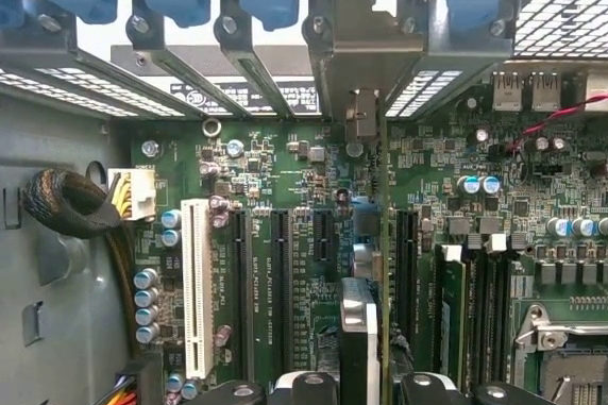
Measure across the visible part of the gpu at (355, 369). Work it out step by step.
Physical span ~ 1.2 cm
Edge pixels: (340, 369), (379, 369)
Span in the image = 379 - 340 = 39 px
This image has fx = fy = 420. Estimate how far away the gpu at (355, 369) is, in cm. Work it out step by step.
Depth = focal length * physical span / span in the image = 420 * 1.2 / 39 = 12.9 cm
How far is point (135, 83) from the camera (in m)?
0.133
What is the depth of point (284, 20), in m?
0.091
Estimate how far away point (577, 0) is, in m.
0.113
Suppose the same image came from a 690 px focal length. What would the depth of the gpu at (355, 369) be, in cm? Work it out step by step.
Depth = focal length * physical span / span in the image = 690 * 1.2 / 39 = 21.2 cm
